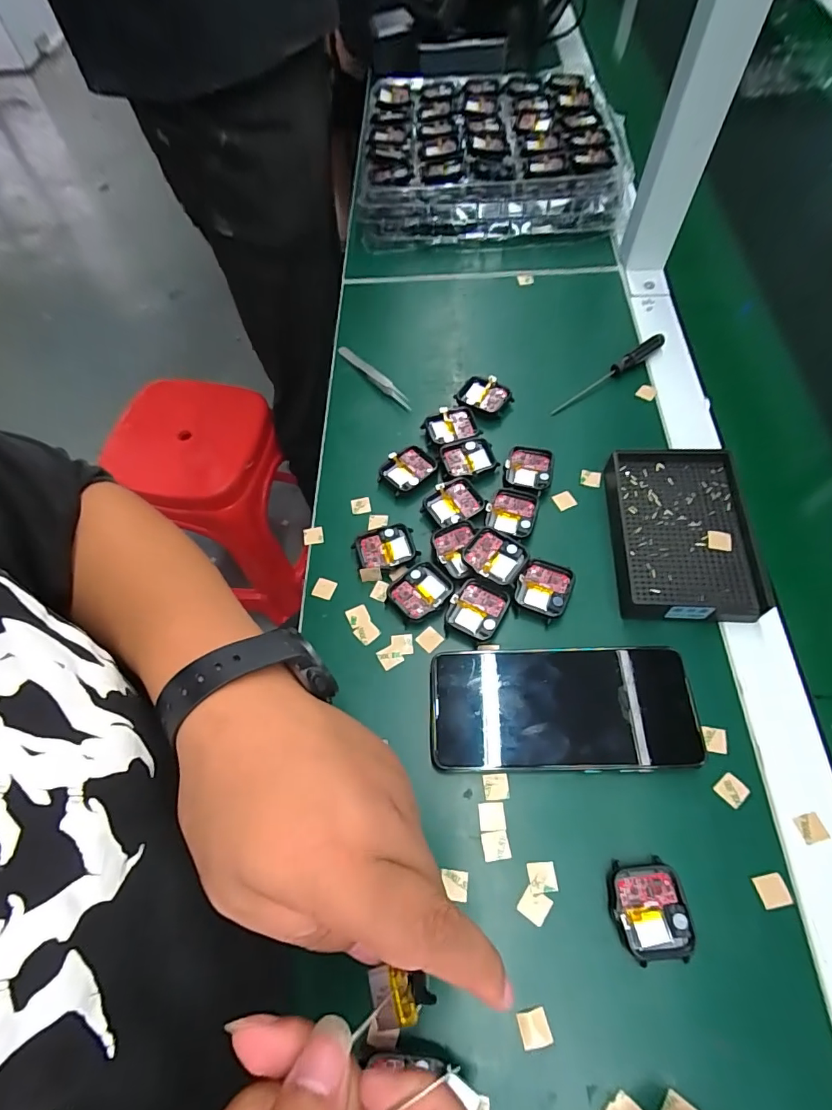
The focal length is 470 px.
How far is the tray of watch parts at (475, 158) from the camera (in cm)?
57.0
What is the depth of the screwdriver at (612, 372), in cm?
43.1
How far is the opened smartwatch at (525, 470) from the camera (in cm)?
39.1
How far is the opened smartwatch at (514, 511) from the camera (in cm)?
37.3
